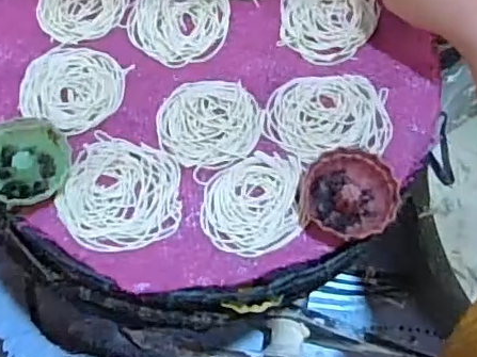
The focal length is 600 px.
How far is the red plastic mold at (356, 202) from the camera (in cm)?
39.6
